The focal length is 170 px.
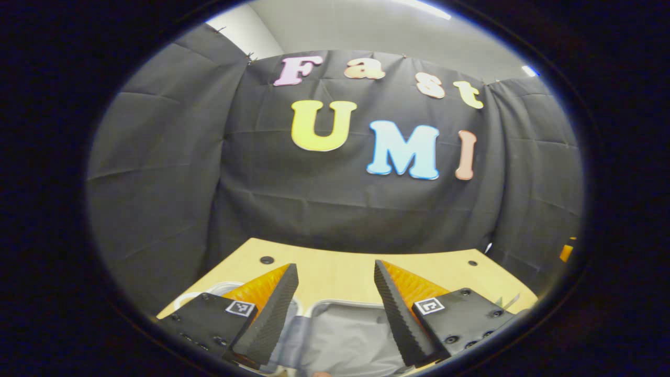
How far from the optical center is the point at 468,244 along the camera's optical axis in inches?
29.76

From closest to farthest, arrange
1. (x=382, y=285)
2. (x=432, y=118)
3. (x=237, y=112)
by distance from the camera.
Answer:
(x=382, y=285), (x=432, y=118), (x=237, y=112)

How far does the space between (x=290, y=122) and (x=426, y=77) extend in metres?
0.925

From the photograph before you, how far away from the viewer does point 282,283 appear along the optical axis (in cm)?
10.0

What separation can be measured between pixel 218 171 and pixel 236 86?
75.0 cm

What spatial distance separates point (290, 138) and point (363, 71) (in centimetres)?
65.0

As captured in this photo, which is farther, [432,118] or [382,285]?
[432,118]

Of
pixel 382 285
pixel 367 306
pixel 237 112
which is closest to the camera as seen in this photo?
pixel 382 285

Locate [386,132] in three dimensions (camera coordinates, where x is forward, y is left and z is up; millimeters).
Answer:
(771, -261, 335)

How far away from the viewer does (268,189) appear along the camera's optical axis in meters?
0.890

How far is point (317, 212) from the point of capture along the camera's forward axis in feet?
2.826

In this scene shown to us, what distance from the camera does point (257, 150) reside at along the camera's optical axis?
0.874 meters

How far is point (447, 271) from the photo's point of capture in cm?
48.7

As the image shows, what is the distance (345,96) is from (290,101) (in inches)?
12.49

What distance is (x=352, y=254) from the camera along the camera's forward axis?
638 mm

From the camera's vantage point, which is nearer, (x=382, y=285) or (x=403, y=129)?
(x=382, y=285)

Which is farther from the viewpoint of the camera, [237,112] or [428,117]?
[237,112]

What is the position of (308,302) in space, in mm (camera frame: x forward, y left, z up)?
(346, 73, -340)

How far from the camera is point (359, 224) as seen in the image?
0.838 meters

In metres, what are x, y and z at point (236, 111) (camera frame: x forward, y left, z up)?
(0.872, 0.683, 0.623)

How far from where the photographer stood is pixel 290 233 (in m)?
0.897

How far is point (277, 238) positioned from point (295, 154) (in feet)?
1.857

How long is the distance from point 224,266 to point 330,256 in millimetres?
404
